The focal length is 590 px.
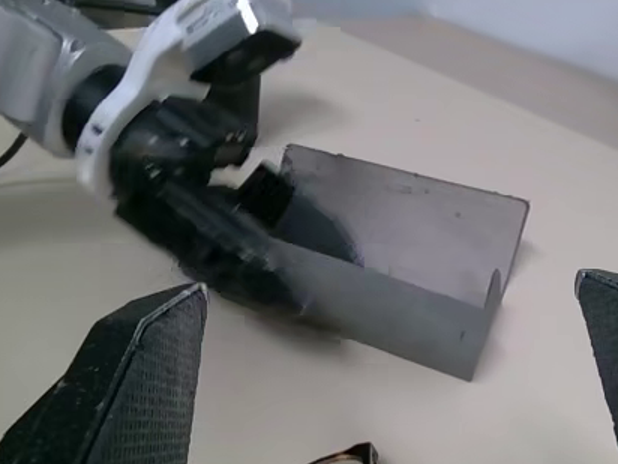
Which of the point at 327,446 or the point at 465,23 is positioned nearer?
the point at 327,446

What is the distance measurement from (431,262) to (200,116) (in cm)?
14.0

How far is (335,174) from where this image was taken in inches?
13.46

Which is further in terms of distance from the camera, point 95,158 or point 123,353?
point 95,158

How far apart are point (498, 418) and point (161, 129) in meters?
0.182

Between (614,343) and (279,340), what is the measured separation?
0.193 meters

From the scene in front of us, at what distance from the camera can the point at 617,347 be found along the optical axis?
0.282 ft

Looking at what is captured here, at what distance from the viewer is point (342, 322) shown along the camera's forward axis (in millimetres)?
268

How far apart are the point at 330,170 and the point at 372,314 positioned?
110 millimetres

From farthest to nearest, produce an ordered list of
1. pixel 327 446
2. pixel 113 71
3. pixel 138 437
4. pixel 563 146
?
pixel 563 146, pixel 113 71, pixel 327 446, pixel 138 437

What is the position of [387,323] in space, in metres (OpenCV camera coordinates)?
(0.035, 0.040, 0.259)

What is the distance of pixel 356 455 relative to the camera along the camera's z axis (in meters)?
0.206

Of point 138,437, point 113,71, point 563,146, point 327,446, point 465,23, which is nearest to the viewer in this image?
point 138,437

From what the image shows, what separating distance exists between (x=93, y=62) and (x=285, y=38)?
89 mm

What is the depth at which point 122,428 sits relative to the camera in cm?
6.6

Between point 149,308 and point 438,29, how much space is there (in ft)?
2.753

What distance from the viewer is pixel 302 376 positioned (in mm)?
249

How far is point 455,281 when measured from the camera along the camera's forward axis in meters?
0.306

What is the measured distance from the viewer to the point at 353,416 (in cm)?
23.1

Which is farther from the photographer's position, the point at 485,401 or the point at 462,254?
the point at 462,254

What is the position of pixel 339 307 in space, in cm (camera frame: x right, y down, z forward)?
(1.4, 3.4, 26.6)

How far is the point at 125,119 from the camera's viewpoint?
9.89 inches

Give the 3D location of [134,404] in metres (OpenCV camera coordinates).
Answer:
(-0.021, 0.020, 0.069)
